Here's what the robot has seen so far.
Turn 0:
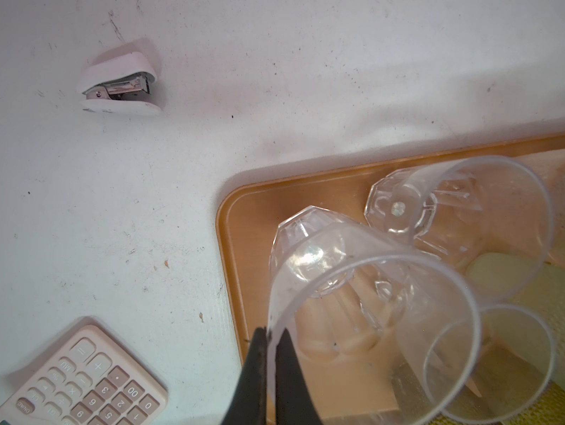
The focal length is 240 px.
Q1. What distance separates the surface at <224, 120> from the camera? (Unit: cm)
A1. It's roughly 20.7 centimetres from the lens.

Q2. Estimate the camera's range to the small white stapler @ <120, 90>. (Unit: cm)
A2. The camera is 17.8 centimetres from the small white stapler @ <120, 90>.

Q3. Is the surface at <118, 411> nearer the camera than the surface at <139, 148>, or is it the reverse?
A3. The surface at <139, 148>.

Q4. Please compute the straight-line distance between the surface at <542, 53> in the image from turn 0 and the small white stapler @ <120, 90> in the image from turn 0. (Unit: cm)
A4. 35.3 centimetres

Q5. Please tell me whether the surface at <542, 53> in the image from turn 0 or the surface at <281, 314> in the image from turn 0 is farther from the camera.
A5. The farther one is the surface at <542, 53> in the image from turn 0.

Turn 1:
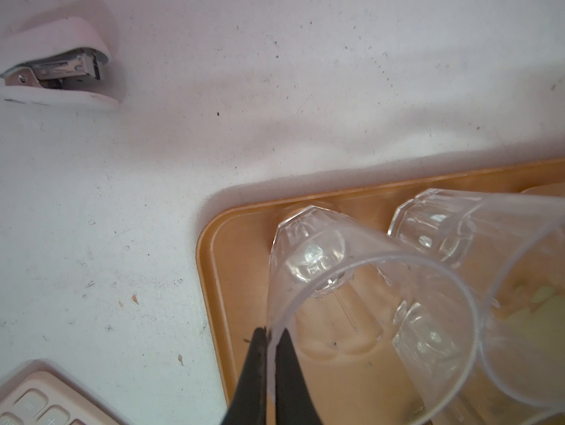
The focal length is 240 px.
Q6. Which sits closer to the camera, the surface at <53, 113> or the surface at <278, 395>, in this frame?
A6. Looks like the surface at <278, 395>.

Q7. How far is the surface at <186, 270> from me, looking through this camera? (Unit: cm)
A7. It's 17.9 centimetres away.

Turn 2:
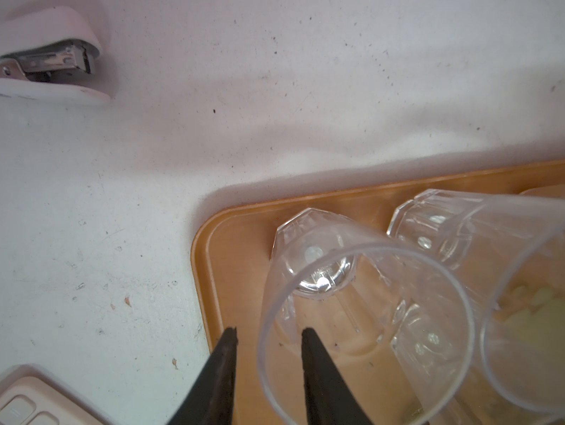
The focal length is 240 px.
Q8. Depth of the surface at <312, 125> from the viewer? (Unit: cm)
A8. I'd estimate 15.7 centimetres.

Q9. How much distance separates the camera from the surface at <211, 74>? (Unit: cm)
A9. Estimated at 14.2 centimetres.

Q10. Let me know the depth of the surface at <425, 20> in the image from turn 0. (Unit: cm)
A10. The surface at <425, 20> in the image from turn 0 sits about 20.3 centimetres away.

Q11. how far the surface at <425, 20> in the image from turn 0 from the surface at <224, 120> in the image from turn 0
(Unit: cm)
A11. About 18.6 centimetres, straight-line.

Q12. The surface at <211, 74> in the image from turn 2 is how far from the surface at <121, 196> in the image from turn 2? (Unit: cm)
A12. Approximately 9.6 centimetres.

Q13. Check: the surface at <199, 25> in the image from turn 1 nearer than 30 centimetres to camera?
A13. yes

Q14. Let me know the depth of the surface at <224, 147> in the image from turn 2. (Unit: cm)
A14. Roughly 15.4 centimetres from the viewpoint.

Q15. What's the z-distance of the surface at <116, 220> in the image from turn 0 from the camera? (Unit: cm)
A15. About 21.8 centimetres from the camera.

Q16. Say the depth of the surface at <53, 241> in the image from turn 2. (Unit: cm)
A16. Estimated at 15.8 centimetres.

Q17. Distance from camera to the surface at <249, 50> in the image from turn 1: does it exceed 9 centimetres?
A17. yes

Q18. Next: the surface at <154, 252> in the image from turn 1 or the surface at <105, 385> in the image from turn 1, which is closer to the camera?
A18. The surface at <154, 252> in the image from turn 1 is closest.

